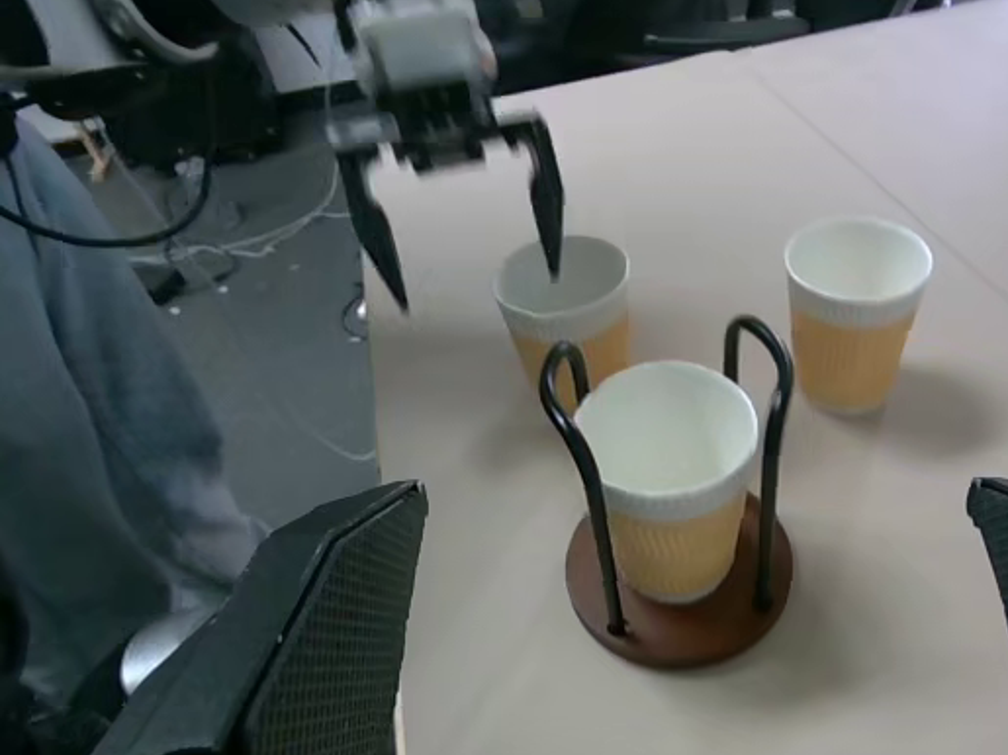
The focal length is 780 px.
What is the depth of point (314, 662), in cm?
6.7
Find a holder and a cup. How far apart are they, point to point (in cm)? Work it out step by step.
Holder: at (707, 630), depth ≈ 32.6 cm
Cup: at (858, 272), depth ≈ 40.9 cm
Gap across the image ≈ 19.0 cm
Depth gap = 40.9 - 32.6 = 8.3 cm
Total distance = sqrt(gap across the image^2 + depth gap^2) = sqrt(19.0^2 + 8.3^2) = 20.7 cm
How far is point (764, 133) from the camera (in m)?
0.678
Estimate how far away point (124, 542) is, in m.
0.908
